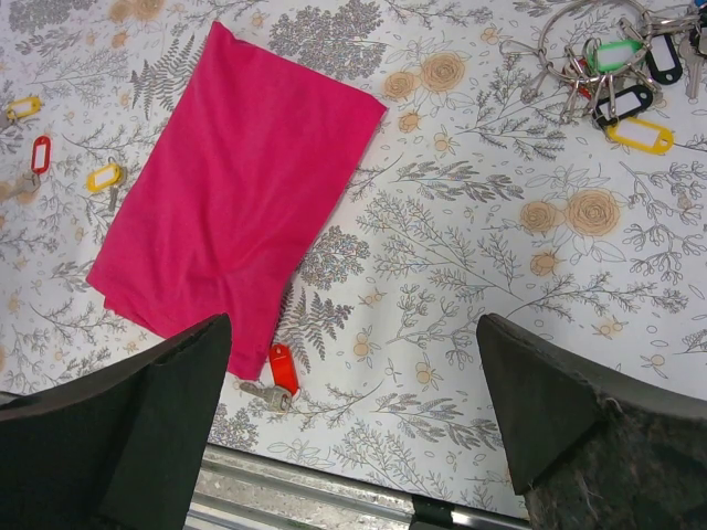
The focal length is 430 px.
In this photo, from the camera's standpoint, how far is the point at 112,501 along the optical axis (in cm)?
7.8

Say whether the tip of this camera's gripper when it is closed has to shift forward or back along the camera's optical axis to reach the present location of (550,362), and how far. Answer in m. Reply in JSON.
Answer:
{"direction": "back", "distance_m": 0.051}

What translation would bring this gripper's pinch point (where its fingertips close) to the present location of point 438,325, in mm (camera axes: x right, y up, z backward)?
(68, -28, -213)

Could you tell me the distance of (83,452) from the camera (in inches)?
2.78

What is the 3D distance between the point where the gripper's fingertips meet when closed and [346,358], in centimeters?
23.7

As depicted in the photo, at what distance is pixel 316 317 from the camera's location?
0.39 metres

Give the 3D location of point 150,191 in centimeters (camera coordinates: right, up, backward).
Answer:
(-21.2, 8.1, -44.1)

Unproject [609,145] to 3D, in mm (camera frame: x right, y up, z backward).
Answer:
(204, 101, -348)

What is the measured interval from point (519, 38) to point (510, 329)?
0.35 m

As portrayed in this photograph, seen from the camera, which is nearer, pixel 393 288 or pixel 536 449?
pixel 536 449

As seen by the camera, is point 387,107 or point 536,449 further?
point 387,107

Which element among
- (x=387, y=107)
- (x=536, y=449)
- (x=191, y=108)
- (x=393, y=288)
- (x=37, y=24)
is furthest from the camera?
(x=37, y=24)

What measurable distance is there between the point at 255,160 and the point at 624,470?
394 millimetres

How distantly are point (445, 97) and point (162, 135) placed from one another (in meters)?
0.29

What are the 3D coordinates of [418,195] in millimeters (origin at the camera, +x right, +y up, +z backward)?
(54, 66, -383)

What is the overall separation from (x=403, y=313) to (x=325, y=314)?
7.1 centimetres

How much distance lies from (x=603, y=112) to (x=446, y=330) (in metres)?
0.22

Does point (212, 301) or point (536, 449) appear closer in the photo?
point (536, 449)

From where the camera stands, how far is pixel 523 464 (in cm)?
11.2

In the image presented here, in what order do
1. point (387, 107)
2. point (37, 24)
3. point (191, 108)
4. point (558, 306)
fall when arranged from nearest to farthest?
1. point (558, 306)
2. point (387, 107)
3. point (191, 108)
4. point (37, 24)

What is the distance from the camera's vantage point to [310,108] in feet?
1.32

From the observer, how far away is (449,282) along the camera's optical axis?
0.36 m

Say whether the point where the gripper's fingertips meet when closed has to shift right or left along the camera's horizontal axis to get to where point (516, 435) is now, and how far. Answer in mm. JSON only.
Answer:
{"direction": "right", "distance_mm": 44}

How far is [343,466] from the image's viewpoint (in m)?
0.37

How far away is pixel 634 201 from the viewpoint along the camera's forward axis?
337mm

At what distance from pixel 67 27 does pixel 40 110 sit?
112 mm

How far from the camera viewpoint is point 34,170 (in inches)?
20.15
